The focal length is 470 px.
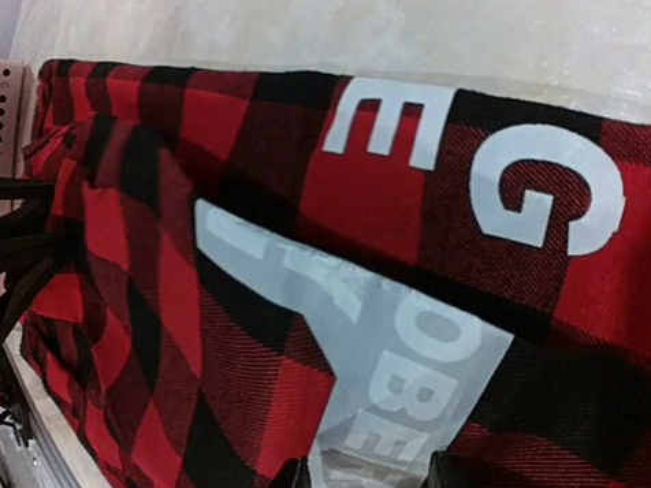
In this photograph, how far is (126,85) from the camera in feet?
0.672

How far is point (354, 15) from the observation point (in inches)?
5.39

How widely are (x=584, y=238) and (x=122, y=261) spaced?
16.6 cm

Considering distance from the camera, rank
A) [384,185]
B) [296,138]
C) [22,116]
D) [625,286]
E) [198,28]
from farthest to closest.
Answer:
[22,116], [198,28], [296,138], [384,185], [625,286]

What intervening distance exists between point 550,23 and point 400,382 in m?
0.095

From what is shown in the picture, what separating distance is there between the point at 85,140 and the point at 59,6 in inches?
10.36

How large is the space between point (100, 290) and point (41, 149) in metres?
0.140

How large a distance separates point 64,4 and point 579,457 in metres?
0.472

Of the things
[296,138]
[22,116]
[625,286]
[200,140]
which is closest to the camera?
[625,286]

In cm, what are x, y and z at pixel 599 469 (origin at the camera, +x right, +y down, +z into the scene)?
(5.6, 4.7, 7.7)

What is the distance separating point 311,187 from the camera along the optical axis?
13.5 cm

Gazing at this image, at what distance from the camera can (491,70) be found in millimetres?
110

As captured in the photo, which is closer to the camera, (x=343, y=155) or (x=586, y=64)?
(x=586, y=64)

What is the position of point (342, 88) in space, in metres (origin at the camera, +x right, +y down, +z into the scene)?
(0.005, -0.045, 0.130)

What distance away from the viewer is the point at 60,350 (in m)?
0.292

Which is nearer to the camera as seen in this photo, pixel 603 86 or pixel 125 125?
pixel 603 86

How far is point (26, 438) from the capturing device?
448 millimetres

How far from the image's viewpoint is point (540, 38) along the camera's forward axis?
0.329 feet

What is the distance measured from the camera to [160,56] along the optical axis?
0.215 m

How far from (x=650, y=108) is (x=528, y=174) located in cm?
3.4

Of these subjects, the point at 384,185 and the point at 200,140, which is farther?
the point at 200,140

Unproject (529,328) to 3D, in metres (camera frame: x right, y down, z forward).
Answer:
(0.047, 0.020, 0.099)

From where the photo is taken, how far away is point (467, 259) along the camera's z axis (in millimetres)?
108
